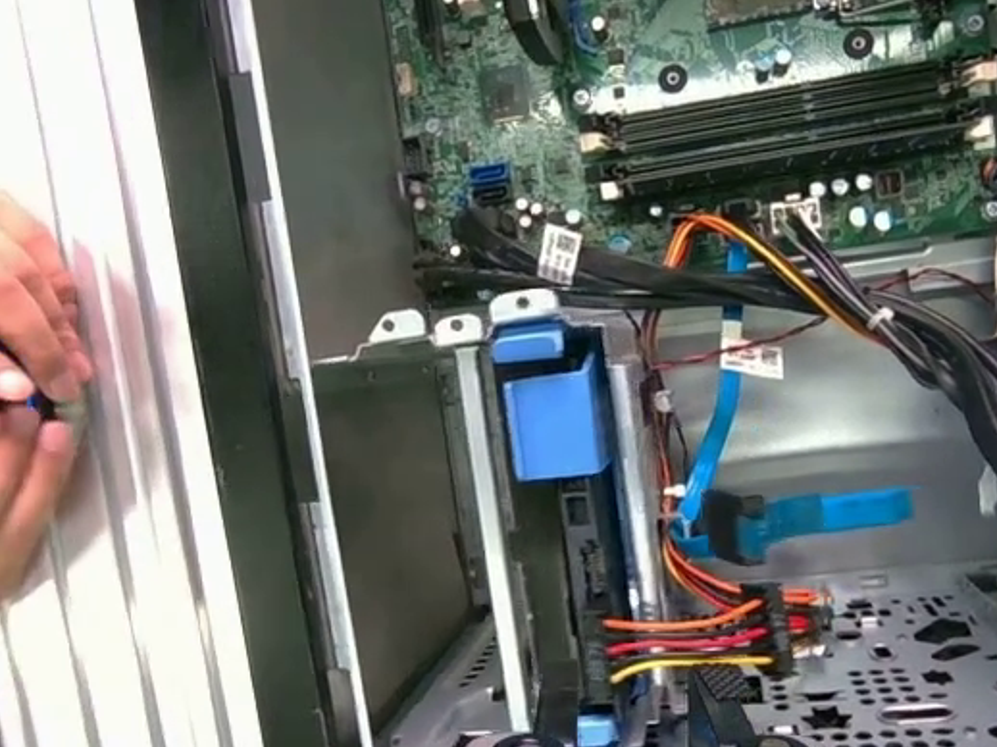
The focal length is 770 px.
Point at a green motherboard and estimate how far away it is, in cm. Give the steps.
Location: (711, 87)
Endpoints: (397, 96), (994, 96)
Apparent size = 994 - 397 = 597 px
Real size ≈ 24.2 cm
Depth = focal length · real size / apparent size = 770 · 24.2 / 597 = 31.2 cm
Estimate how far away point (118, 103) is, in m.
0.376
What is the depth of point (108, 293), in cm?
38.6
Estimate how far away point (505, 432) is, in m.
0.198
